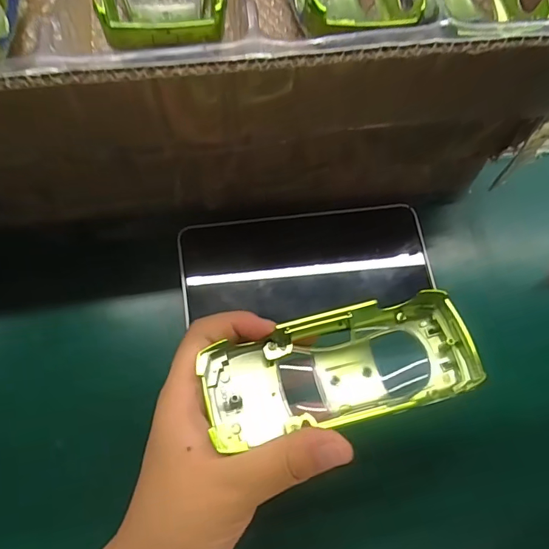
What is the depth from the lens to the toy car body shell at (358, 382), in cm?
22.4
